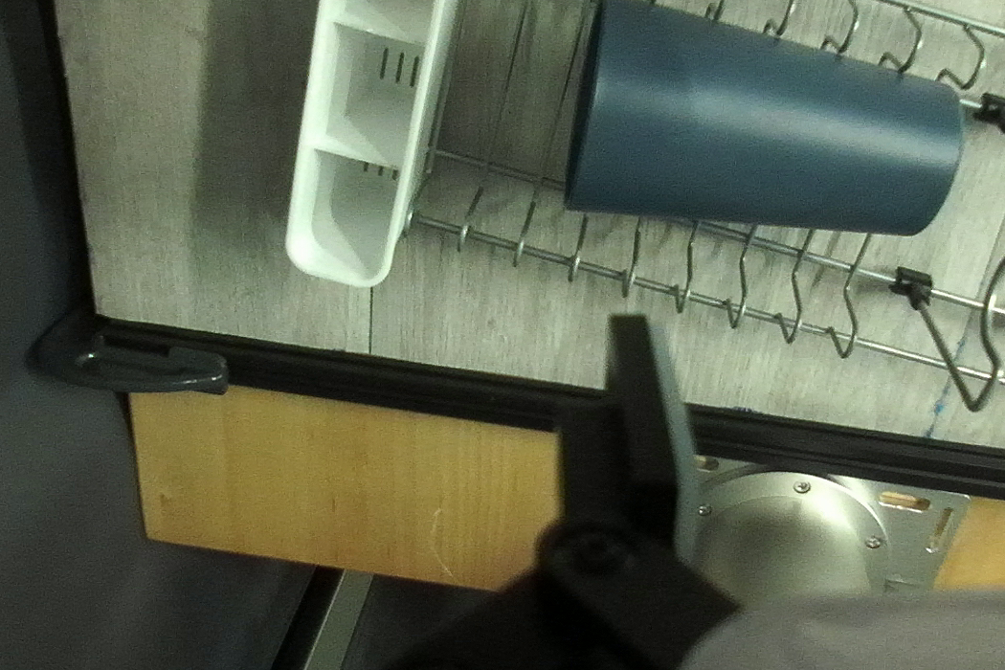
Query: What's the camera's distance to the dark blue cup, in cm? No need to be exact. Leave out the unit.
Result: 40
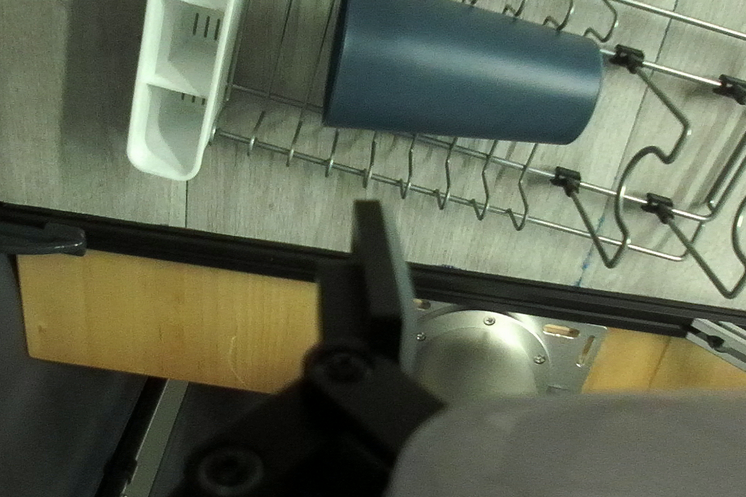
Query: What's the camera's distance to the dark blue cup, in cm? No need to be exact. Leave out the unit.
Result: 40
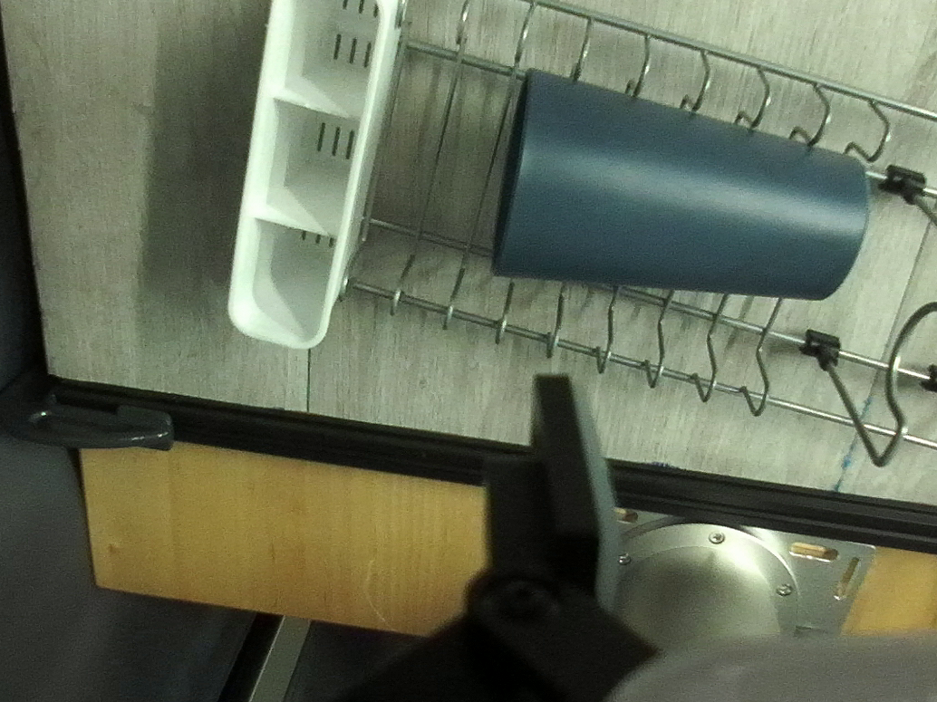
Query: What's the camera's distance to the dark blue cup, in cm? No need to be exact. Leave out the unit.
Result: 40
